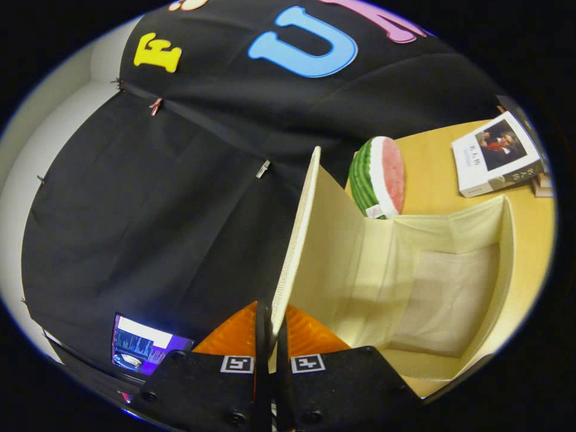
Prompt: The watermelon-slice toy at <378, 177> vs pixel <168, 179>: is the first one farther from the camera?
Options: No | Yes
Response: No

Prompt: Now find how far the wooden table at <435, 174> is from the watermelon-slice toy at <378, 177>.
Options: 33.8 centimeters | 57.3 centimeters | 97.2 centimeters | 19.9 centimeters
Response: 19.9 centimeters

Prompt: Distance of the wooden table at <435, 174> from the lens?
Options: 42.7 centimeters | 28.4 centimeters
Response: 42.7 centimeters

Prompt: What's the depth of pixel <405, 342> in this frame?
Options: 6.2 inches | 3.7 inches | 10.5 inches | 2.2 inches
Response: 10.5 inches

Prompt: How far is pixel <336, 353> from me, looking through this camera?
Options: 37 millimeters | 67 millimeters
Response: 67 millimeters

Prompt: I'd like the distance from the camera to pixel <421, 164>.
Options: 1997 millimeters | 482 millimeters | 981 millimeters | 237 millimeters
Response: 482 millimeters

